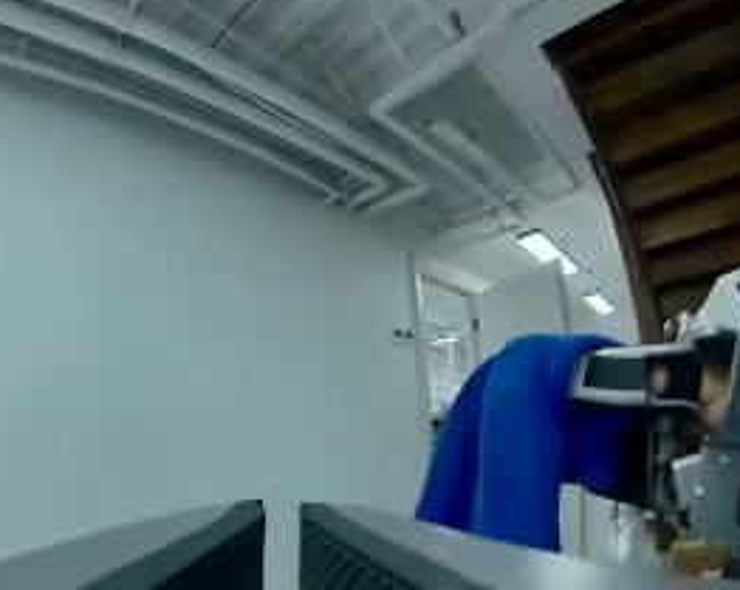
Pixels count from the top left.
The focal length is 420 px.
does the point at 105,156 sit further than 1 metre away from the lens yep
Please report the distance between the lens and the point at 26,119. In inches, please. around 50.2 inches
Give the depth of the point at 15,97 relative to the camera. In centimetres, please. around 124.6 centimetres
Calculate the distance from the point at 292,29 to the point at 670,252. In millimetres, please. around 2506 millimetres
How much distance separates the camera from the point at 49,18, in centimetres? around 107.9 centimetres
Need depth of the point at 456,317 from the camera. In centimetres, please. around 373.8 centimetres
